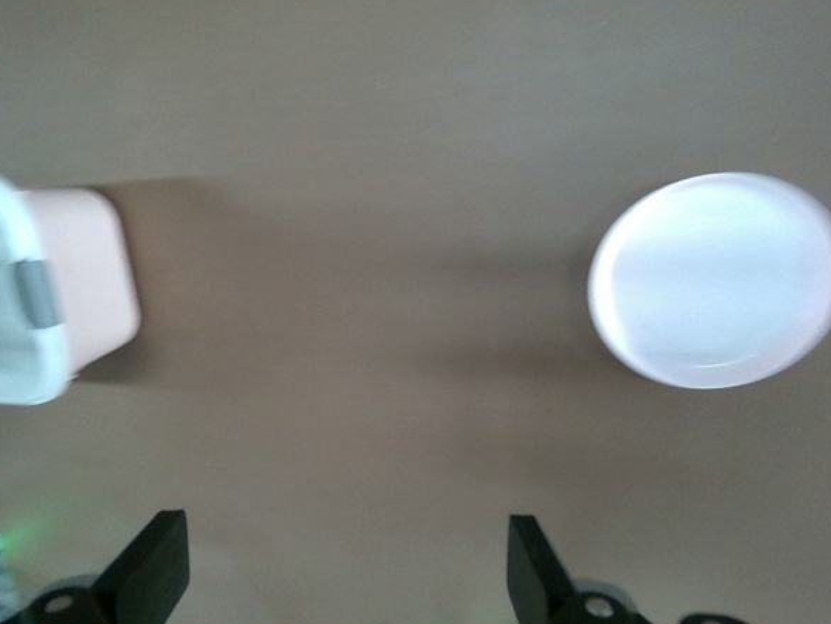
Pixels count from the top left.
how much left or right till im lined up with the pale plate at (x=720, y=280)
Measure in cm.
Estimate: 29.8 centimetres right.
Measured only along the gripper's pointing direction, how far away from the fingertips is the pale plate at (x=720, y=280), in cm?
Estimated 30.8 centimetres.
